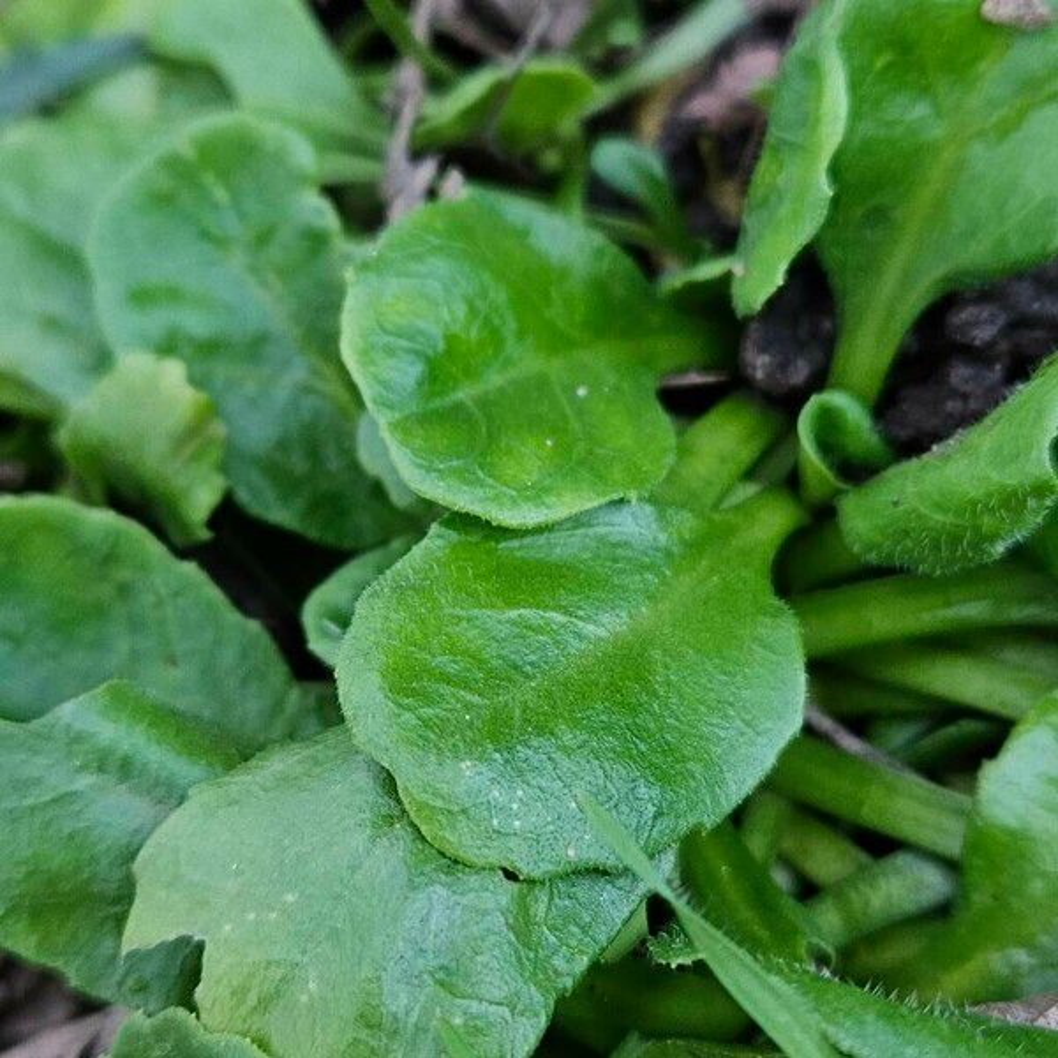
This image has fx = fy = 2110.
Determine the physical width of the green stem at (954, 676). 0.3 cm
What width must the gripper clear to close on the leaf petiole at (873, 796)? 0.4 cm
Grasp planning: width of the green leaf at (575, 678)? 2.5 cm
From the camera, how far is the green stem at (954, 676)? 12.8 cm
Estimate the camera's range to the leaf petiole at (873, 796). 12.6 cm
